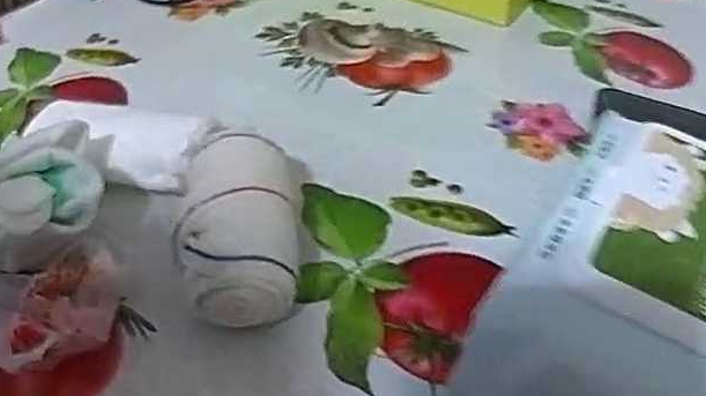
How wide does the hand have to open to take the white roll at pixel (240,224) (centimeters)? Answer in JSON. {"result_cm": 4.6}
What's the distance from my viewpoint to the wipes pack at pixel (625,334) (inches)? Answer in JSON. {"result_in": 7.8}
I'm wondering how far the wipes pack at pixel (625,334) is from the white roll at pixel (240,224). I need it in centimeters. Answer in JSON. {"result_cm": 13.7}
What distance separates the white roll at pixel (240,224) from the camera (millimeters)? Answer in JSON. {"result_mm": 254}
